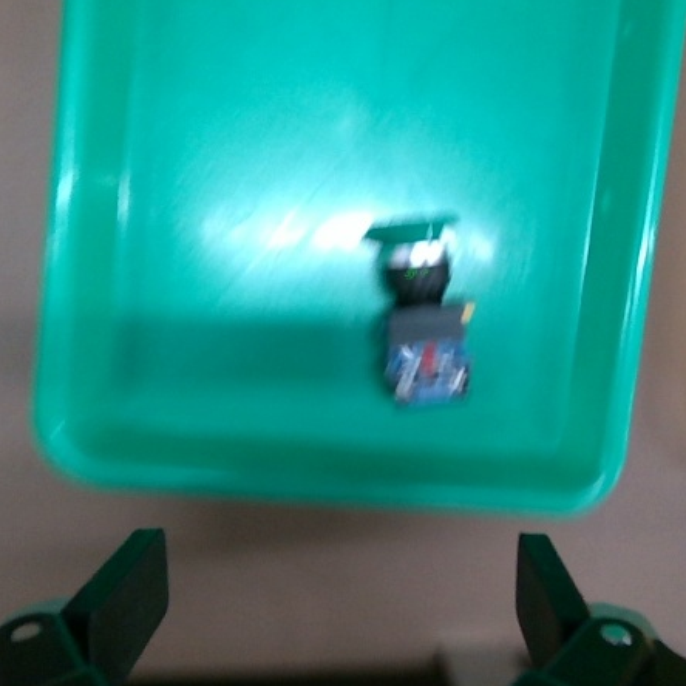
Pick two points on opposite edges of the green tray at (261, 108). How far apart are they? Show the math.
Real size ~ 25.0 cm
Edge pixels: (52, 201), (652, 239)
Size in the image = sqrt((652 - 52)**2 + (239 - 201)**2) = 601 px
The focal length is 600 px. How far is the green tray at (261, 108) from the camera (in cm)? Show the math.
Depth = focal length * real size / size in the image = 600 * 25.0 / 601 = 25.0 cm
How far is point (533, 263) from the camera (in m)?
0.28
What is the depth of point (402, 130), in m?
0.27
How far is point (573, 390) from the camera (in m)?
0.29
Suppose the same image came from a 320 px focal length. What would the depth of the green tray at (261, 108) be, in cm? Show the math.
Depth = focal length * real size / size in the image = 320 * 25.0 / 601 = 13.3 cm
